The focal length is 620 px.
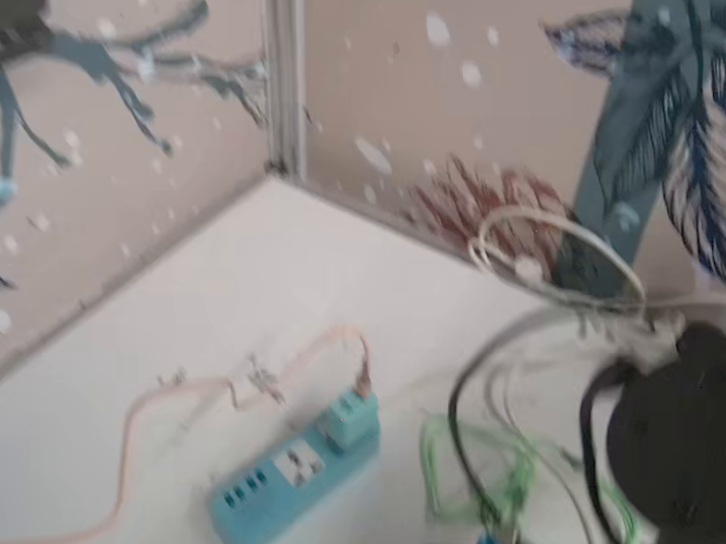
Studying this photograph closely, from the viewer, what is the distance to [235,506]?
50.1 centimetres

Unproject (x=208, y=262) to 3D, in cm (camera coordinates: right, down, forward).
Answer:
(-19.1, -1.1, 76.4)

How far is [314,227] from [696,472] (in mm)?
664

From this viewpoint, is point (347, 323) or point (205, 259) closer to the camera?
point (347, 323)

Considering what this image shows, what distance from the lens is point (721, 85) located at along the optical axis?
596 millimetres

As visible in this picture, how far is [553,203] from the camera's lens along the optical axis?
0.76 m

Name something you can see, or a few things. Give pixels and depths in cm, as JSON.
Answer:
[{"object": "blue power strip", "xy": [297, 491], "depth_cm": 51.5}]

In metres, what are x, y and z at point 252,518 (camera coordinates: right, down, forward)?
(-0.089, 0.185, 0.495)

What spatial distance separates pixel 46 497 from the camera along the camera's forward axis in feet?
1.74

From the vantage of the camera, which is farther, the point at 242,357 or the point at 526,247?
the point at 526,247

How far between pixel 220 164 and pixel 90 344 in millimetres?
309

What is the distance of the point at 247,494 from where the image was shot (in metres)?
0.51

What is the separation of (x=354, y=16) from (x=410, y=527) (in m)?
0.56

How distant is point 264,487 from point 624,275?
0.49m

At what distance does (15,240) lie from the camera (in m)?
0.64

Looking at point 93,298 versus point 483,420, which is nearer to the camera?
point 483,420

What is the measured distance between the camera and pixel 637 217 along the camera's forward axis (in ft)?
2.33

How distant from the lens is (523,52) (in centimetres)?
68.3
